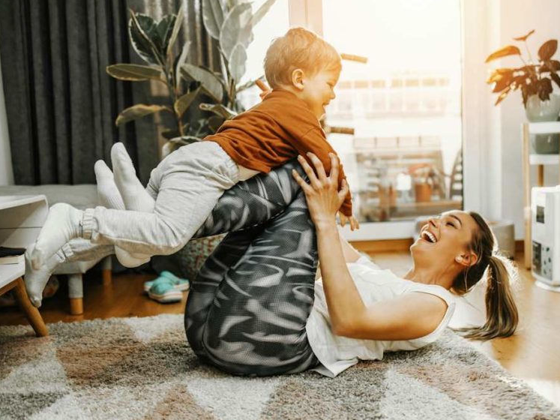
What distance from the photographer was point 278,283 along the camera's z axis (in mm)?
1369

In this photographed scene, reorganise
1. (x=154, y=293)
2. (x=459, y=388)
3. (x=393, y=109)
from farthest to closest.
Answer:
(x=393, y=109) → (x=154, y=293) → (x=459, y=388)

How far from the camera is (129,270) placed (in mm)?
3254

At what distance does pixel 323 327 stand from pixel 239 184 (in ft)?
1.45

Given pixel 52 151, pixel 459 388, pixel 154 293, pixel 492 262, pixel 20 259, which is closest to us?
pixel 459 388

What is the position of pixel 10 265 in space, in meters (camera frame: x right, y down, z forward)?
(-0.88, 0.18, 1.88)

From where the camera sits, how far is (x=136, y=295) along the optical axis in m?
2.71

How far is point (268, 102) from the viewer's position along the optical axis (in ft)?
4.87

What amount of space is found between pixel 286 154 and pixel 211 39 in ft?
6.48

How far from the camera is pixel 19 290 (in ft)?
6.35

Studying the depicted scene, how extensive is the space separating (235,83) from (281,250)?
1716mm

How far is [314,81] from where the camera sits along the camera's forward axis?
1.53m

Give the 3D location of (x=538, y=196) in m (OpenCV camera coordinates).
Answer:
(1.27, -0.07, 2.67)

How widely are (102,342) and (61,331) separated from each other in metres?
0.26

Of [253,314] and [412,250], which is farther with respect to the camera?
[412,250]

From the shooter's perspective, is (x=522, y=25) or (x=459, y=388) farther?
(x=522, y=25)

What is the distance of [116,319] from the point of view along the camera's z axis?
2.16 metres

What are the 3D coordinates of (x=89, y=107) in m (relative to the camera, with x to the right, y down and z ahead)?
(-1.07, -0.57, 3.17)

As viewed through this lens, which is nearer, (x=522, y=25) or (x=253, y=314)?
(x=253, y=314)

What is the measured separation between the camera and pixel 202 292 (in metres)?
1.50

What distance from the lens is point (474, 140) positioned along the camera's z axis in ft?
11.8

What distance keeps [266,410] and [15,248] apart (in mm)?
1179

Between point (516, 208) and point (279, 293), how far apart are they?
2.56 meters
